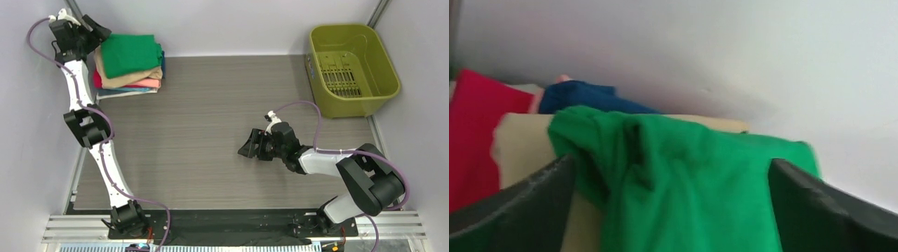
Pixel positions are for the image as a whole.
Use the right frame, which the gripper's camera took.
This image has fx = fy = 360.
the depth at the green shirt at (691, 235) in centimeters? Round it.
16cm

